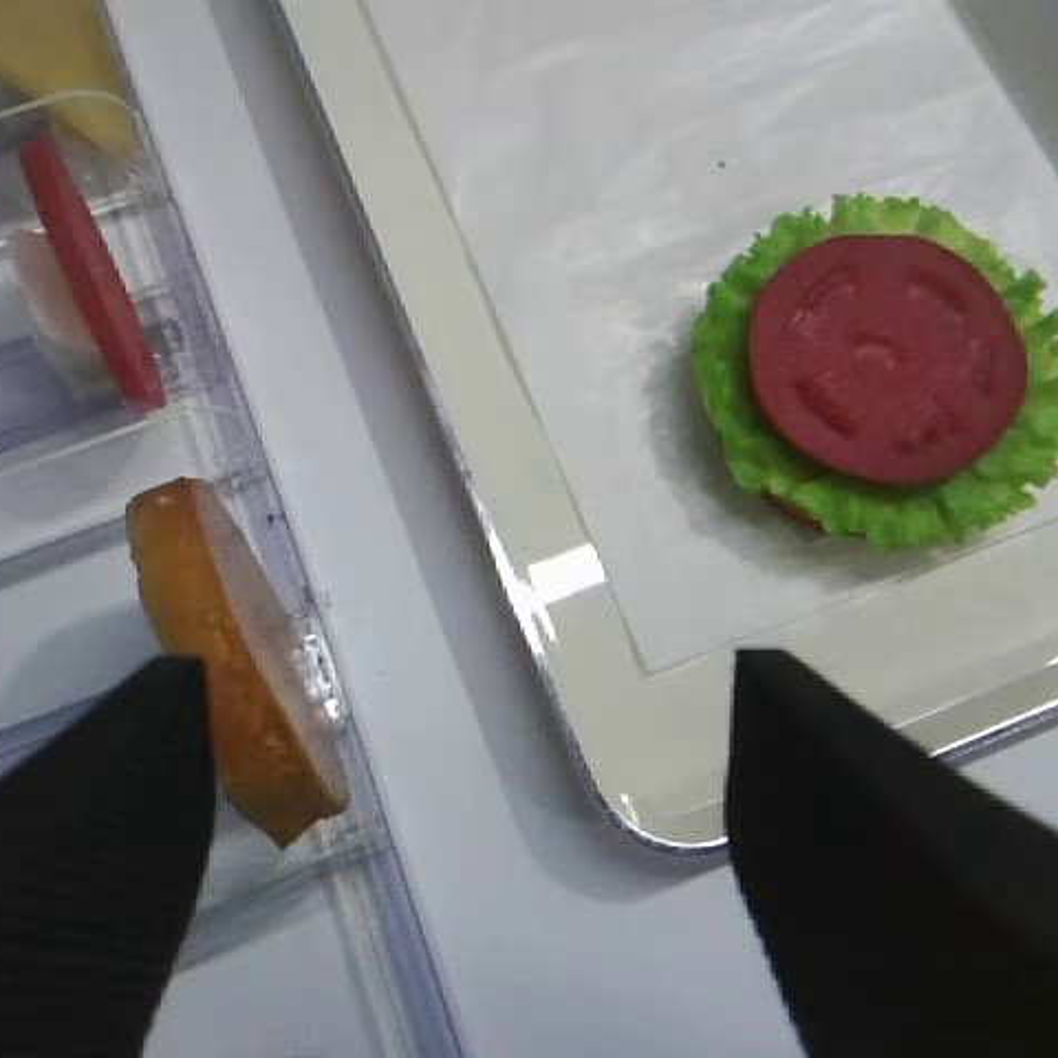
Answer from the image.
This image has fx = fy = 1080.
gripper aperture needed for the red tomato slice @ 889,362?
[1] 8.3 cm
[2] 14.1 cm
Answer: [1]
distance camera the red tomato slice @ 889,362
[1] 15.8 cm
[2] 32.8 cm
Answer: [2]
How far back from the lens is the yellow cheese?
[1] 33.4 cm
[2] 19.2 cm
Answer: [1]
